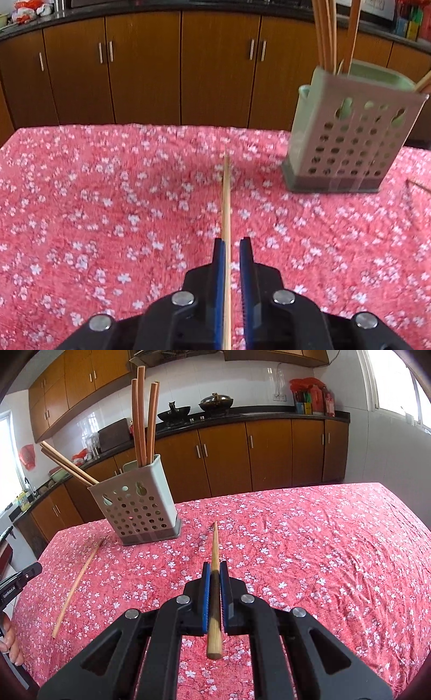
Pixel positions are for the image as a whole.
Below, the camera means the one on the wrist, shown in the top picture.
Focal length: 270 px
**What's the camera depth reading for the spot at (418, 17)? Round it.**
1.25 m

**Can you tell if the spot at (87, 207) is closer to the camera than the spot at (207, 113)? Yes or no?**
yes

**Based on this photo, what's the distance between the spot at (207, 113) and the spot at (321, 171)? Round it.**
1.21 m

**How far would I have to move to get from the spot at (87, 207) to the spot at (114, 195) in a straight line? Round it.**
0.03 m

